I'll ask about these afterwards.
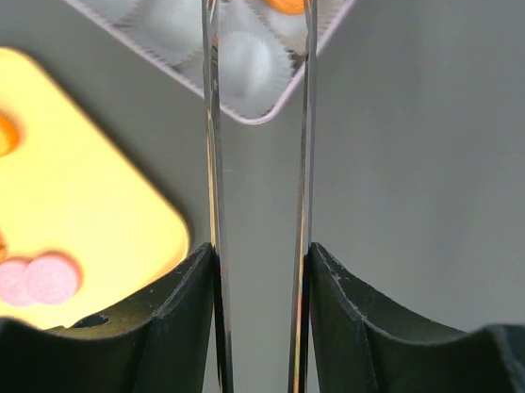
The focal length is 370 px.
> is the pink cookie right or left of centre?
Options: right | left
left
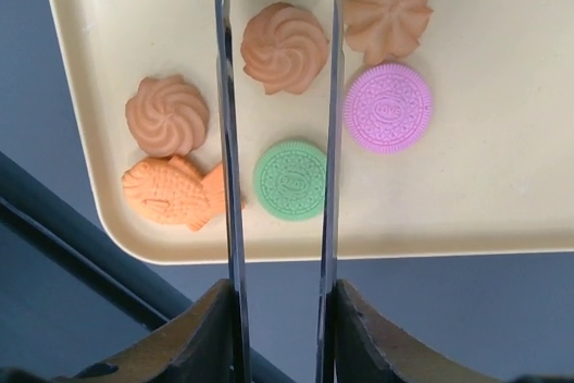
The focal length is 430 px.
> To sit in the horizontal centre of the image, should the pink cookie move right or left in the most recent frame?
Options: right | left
left
